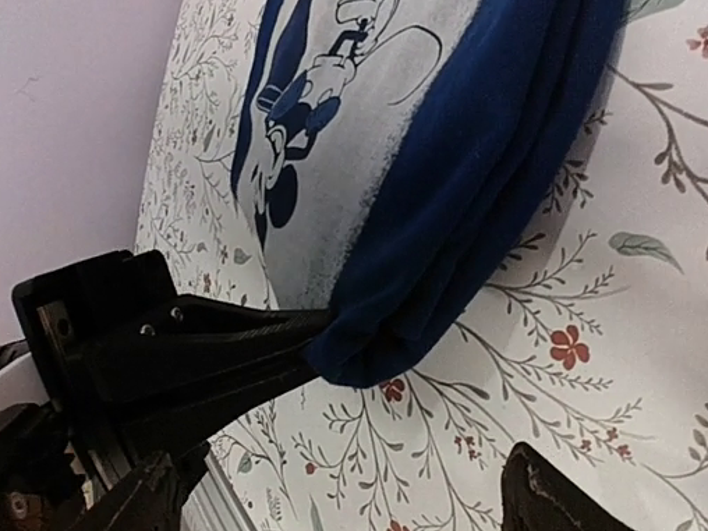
hand move to the blue cloth located at (434, 42) (centimetres) = right 3.8 / up 8.0 / forward 12.4
end effector advance needed to reach the floral cloth located at (613, 349) (centimetres) = 3.2
gripper lateral delta to the floral cloth located at (613, 349) (centimetres) = right 8.2
up/down move to align with the floral cloth located at (613, 349) (tool frame) (centimetres) = up 0.4
